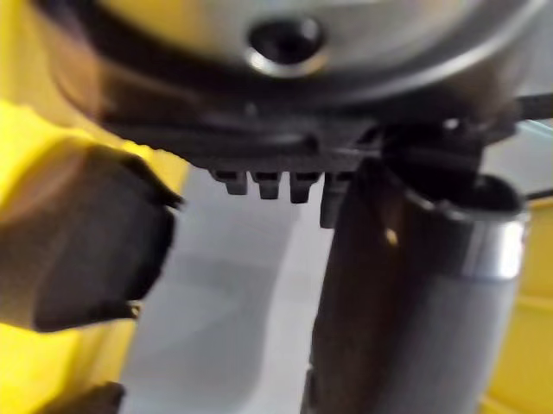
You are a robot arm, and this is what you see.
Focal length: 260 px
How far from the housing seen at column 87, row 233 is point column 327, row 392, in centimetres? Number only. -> 8.1
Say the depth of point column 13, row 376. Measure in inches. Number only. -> 2.8
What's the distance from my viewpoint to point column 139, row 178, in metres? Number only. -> 0.091
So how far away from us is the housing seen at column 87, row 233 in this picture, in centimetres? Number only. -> 7.7
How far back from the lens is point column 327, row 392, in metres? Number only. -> 0.065
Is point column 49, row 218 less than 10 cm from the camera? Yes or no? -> Yes.
